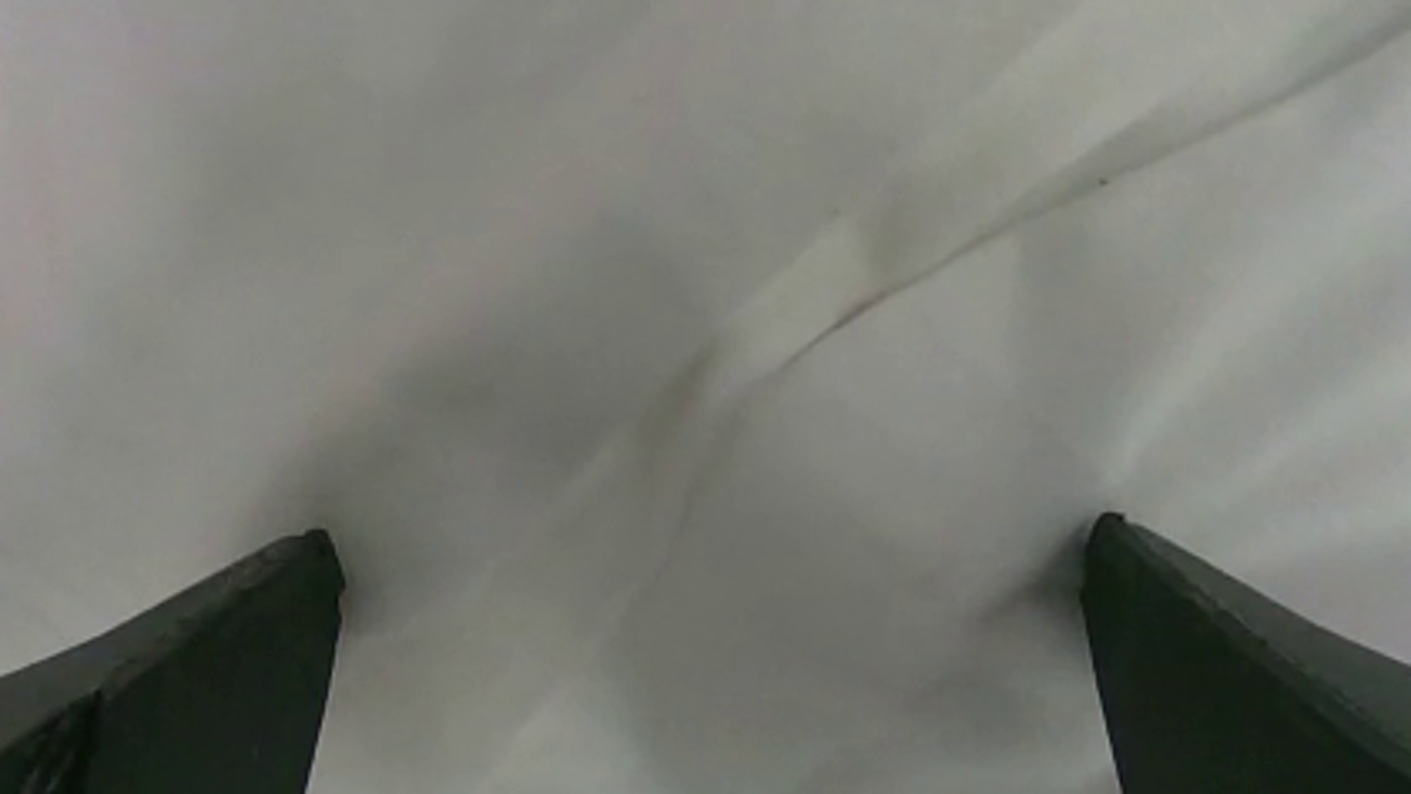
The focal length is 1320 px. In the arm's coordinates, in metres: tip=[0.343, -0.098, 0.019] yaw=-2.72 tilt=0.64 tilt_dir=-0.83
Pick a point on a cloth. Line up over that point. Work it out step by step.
Cloth: at (685, 118)
Where the gripper would land: (716, 550)
Gap right in the picture ~ -0.002 m
Gap up in the picture ~ 0.048 m
Picture right, in the arm's axes = (cos(yaw), sin(yaw)) = (cos(-2.72), sin(-2.72)) = (-0.912, -0.409)
Picture up, in the arm's axes = (-sin(yaw), cos(yaw)) = (0.409, -0.912)
Move = gap right * picture right + gap up * picture up = -0.002 * (-0.912, -0.409) + 0.048 * (0.409, -0.912) = (0.021, -0.043) m
Target = tip + move = (0.343, -0.098) + (0.021, -0.043) = (0.364, -0.141) m
Length of the move = sqrt(0.021**2 + (-0.043)**2) = 0.048 m
Already lined up (within 0.02 m)? 0.048 >= 0.02, so no
